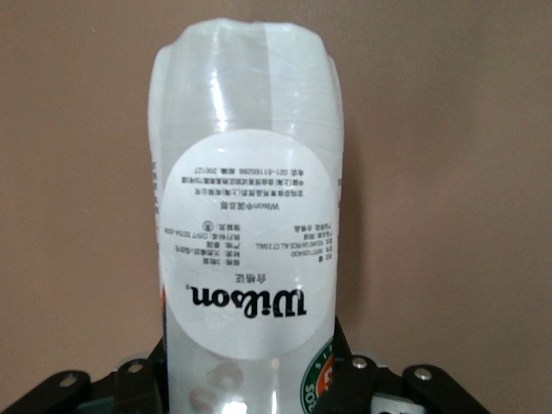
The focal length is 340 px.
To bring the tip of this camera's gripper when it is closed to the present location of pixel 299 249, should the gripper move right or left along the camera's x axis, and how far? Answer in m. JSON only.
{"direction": "right", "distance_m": 0.018}

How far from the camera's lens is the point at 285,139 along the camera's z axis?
109mm

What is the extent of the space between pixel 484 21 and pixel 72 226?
33.0cm

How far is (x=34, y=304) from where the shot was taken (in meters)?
0.301

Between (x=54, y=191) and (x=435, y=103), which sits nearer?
(x=435, y=103)

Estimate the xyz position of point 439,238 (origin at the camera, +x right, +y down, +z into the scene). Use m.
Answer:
(0.111, 0.021, 0.228)

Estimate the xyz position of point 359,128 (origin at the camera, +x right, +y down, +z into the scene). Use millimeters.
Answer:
(54, -53, 221)

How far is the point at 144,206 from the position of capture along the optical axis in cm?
26.0

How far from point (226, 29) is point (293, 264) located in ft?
0.259

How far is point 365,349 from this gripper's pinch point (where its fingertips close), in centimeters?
13.0

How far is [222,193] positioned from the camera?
0.107 m

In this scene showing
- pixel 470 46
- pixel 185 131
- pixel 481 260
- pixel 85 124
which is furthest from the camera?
pixel 85 124

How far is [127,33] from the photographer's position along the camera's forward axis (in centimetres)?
23.5

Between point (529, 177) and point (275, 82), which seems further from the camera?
point (529, 177)

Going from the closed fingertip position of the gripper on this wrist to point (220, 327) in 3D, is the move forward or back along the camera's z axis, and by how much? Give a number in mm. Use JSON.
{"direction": "back", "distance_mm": 53}

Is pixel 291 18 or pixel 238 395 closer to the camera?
pixel 238 395

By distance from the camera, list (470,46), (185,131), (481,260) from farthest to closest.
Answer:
(481,260)
(470,46)
(185,131)

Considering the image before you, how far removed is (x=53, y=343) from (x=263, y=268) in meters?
0.302

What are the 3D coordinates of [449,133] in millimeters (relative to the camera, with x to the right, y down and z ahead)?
(110, -48, 212)

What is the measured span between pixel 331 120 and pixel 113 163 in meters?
0.204

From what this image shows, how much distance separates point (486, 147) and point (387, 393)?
174 mm

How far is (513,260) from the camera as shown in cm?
22.3

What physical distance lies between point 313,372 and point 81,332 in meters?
0.268

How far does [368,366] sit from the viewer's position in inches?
4.35

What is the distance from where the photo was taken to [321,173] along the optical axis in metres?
0.114

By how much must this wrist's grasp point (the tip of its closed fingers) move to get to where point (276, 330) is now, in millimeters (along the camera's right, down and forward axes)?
(10, -18, -51)

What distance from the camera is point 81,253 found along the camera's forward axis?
28.0 cm
